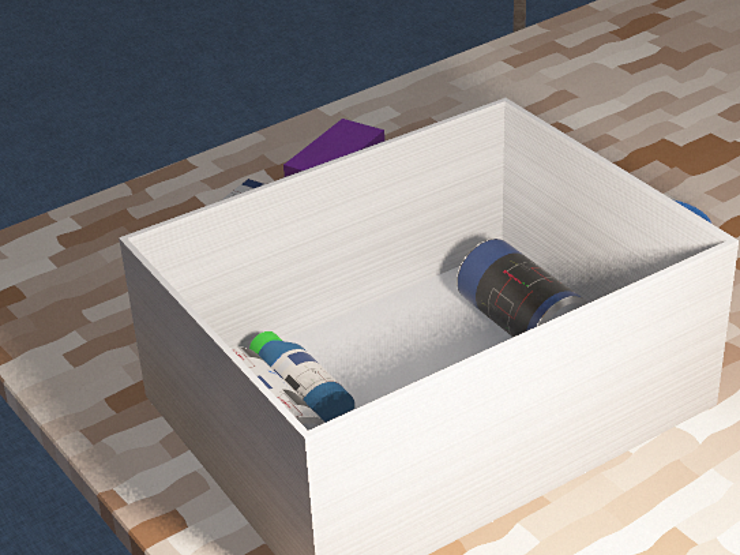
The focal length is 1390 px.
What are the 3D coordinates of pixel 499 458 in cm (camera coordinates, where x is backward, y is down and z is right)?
(-106.7, 13.8, 9.9)

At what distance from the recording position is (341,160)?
1.23m

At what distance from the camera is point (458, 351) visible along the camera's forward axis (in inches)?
50.08

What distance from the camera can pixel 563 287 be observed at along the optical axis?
48.82 inches

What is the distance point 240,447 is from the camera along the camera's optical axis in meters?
1.06

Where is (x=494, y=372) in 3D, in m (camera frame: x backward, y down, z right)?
(-1.013, 0.069, 0.090)

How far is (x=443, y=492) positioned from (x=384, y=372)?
22.0 centimetres

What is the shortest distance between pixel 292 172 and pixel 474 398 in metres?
0.48

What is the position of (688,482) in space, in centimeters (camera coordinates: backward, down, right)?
(-112.8, 16.5, 25.7)

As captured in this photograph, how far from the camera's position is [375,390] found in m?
1.23

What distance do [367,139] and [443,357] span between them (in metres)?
0.30

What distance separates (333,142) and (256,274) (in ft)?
0.87

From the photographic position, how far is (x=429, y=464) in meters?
1.02

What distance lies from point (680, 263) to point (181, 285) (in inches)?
16.51

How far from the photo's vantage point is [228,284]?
1226 millimetres

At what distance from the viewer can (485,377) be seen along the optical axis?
101.0cm

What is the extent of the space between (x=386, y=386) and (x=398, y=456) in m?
0.24

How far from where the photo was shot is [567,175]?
4.143 feet
